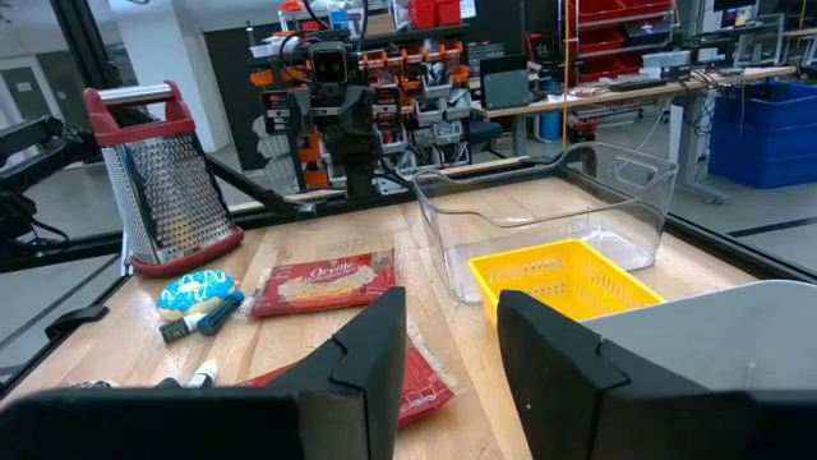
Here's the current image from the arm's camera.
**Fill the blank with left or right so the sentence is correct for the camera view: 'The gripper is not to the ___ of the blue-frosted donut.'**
Left.

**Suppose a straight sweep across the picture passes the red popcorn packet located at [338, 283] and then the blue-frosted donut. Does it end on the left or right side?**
Left.

